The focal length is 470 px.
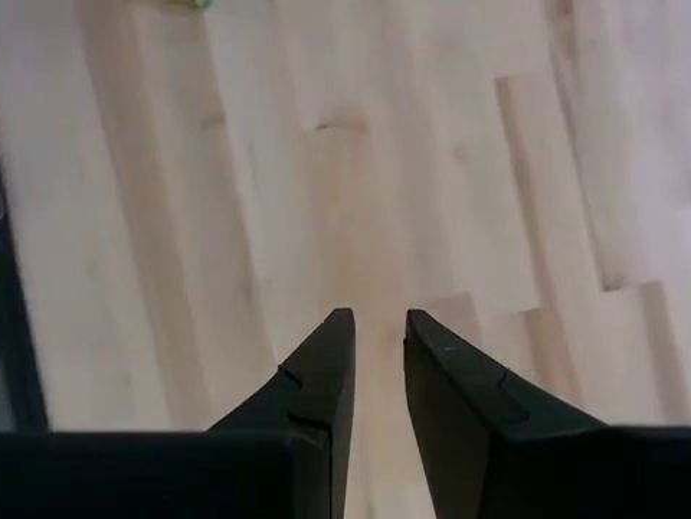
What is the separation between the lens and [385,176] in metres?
0.302

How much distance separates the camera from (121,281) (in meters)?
0.287

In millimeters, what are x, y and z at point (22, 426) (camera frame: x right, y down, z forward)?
(-195, 100, 279)

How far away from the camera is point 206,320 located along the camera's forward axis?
0.955 ft

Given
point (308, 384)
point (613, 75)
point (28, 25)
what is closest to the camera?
point (308, 384)

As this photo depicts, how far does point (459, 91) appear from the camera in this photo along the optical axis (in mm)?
306

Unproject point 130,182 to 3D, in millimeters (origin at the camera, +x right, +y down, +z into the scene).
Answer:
(-134, -48, 289)

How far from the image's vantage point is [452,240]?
304 mm

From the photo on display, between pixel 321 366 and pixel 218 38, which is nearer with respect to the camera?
pixel 321 366

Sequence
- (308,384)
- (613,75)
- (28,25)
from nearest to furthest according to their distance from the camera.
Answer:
(308,384), (28,25), (613,75)

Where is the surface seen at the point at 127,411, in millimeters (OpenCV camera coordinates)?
(-135, 94, 286)

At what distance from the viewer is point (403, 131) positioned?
11.93 inches

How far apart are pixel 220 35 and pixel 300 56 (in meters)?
0.052

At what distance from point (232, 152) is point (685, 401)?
343mm

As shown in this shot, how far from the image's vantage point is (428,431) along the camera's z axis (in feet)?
0.292

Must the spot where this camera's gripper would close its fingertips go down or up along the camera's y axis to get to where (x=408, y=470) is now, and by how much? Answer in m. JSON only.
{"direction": "down", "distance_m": 0.117}

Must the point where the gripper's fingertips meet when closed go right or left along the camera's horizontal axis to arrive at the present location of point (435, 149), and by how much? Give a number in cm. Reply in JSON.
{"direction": "right", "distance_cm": 4.9}

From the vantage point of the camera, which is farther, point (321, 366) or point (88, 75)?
point (88, 75)

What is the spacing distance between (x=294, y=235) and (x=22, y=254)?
0.547 feet

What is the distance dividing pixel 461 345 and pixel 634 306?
285 mm

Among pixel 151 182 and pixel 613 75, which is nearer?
pixel 151 182

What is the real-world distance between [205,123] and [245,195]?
52mm

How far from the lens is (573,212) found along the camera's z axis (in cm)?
31.1

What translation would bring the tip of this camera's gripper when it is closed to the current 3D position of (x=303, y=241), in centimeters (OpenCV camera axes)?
(-3.6, -2.9, 18.7)

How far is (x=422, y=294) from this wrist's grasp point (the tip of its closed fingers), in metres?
0.197

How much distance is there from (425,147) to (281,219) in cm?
10.4

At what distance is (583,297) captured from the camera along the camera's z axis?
31.1 cm
